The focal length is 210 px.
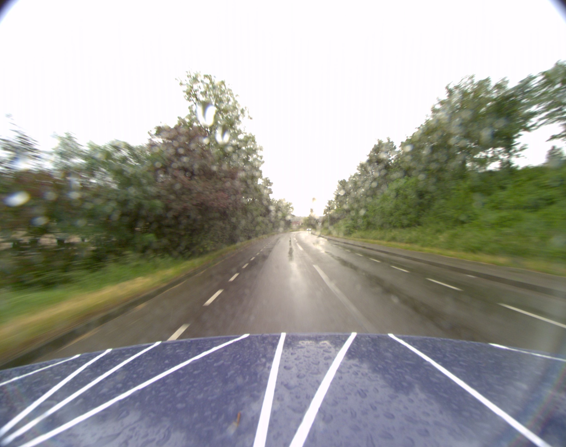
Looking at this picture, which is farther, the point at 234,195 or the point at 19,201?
the point at 234,195

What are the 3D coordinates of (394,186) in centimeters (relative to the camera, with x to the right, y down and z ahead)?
(1243, -413, 2322)

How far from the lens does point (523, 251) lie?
699 cm

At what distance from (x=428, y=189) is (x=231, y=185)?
14.4m

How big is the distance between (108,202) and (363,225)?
22960mm

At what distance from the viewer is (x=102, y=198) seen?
20.1 ft

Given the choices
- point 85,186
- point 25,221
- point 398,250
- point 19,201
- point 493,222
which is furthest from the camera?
point 398,250

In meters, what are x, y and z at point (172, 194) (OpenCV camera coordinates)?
(-4.24, -1.10, 8.04)

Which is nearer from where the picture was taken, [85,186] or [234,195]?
[85,186]

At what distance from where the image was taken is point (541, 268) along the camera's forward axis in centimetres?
615

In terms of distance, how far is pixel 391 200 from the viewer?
801 inches

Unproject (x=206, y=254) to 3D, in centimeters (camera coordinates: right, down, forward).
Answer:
(-346, 141, 951)

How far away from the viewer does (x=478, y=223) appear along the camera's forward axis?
1032 cm

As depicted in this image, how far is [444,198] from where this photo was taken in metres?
13.6

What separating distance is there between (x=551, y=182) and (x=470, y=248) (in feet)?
17.3

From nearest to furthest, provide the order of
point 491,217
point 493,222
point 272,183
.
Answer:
1. point 493,222
2. point 491,217
3. point 272,183

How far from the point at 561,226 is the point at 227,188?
12.3 m

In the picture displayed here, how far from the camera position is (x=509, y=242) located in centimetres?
765

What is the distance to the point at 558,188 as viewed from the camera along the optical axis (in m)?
9.30

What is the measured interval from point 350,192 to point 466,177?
22.8m

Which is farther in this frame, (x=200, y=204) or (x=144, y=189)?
(x=200, y=204)

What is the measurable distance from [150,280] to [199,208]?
3232 millimetres

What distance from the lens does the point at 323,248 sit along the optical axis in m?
15.8
